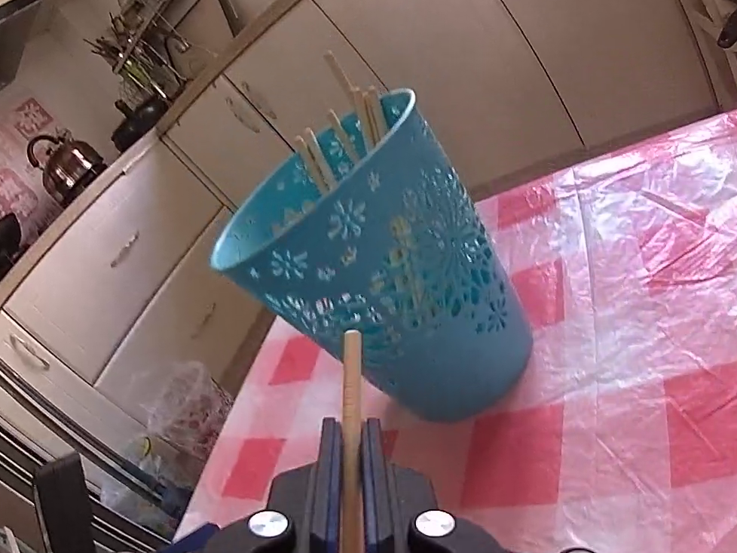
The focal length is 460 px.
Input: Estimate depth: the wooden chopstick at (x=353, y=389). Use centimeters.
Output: roughly 14.1 centimeters
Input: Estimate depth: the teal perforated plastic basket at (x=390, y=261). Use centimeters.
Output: roughly 19.5 centimeters
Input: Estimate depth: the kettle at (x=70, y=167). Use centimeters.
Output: roughly 135.4 centimeters
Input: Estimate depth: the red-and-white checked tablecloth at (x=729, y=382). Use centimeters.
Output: roughly 16.1 centimeters
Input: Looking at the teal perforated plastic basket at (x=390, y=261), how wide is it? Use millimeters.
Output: roughly 110 millimeters
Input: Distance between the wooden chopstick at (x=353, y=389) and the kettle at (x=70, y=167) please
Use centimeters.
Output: roughly 166.7 centimeters
